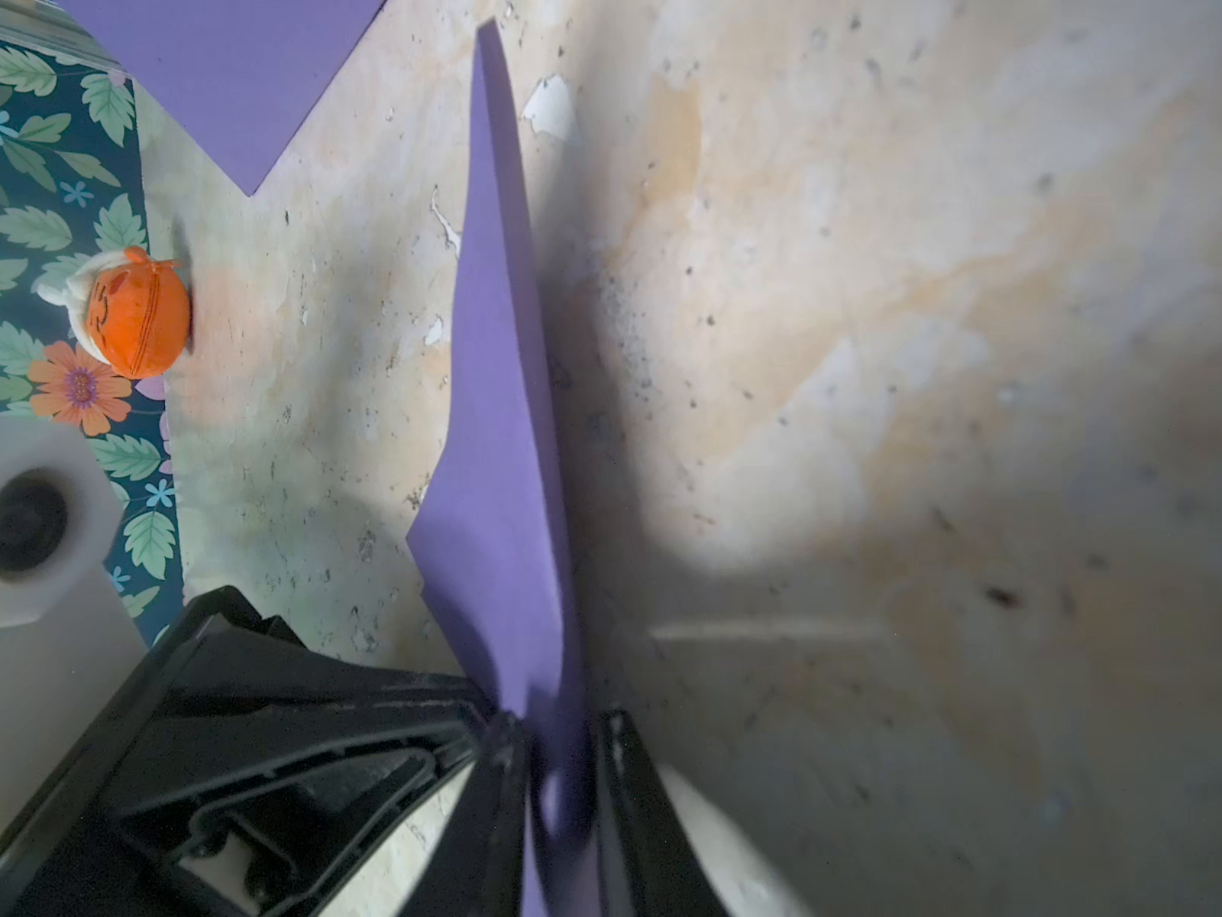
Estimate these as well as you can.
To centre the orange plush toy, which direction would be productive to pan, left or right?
left
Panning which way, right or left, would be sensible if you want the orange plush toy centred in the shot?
left
